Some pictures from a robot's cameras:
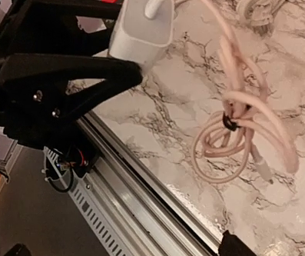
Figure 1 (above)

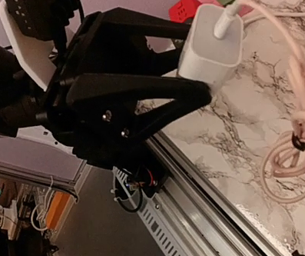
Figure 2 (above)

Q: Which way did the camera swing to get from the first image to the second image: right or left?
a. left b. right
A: a. left
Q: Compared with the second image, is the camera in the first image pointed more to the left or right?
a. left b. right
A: b. right
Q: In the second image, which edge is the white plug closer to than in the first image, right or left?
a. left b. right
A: b. right
